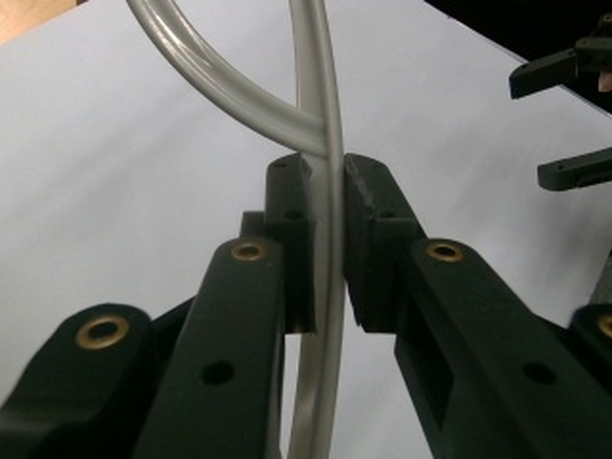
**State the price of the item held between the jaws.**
Can't tell from the photo

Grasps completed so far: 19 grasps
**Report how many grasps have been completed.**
19 grasps

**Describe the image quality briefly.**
Somewhat soft and grainy

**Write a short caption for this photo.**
Dark gripper holding pale, glossy tubing

**Which is the more faraway one, the spot at pixel [511, 58] or the spot at pixel [549, 73]?**
spot at pixel [511, 58]

